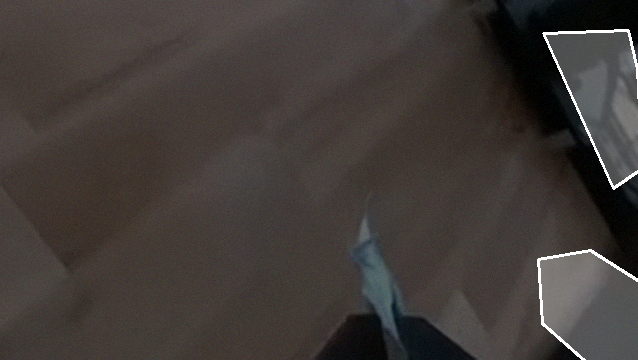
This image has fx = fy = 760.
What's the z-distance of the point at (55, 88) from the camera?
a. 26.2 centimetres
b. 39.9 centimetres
a

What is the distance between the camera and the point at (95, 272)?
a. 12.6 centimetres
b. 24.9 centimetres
b

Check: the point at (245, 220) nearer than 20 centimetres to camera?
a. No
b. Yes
a

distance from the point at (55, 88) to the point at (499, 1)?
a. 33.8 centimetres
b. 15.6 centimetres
a

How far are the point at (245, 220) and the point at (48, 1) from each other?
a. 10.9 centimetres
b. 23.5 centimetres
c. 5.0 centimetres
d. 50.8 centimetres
a

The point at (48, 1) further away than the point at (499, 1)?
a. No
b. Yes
a

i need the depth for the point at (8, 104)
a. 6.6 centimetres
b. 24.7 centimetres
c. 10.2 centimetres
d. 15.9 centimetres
b

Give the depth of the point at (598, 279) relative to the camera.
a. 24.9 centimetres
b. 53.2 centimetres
b

